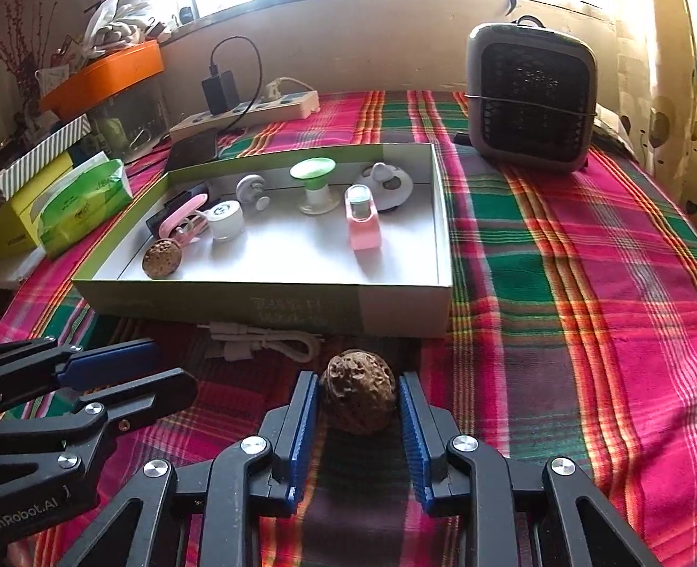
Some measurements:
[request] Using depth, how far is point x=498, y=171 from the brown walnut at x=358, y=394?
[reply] 24.1 centimetres
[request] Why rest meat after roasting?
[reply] Resting lets the juices settle back through the meat, so less runs out when it is cut.
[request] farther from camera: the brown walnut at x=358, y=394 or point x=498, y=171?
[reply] point x=498, y=171
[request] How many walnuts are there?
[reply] Two walnuts.
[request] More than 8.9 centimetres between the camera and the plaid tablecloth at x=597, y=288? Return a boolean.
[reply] true
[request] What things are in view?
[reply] There are gripper jaws, walnuts, an open box of small items, a white cable, a power strip, a green packet, an orange container and a dark grey appliance on a plaid cloth.
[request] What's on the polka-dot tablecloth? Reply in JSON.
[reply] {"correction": "The tablecloth is plaid, not polka-dot", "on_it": ["open box", "walnut", "white cable", "power strip", "dark grey appliance"]}
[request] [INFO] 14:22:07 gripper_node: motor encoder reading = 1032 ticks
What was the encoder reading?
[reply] 1032 ticks.
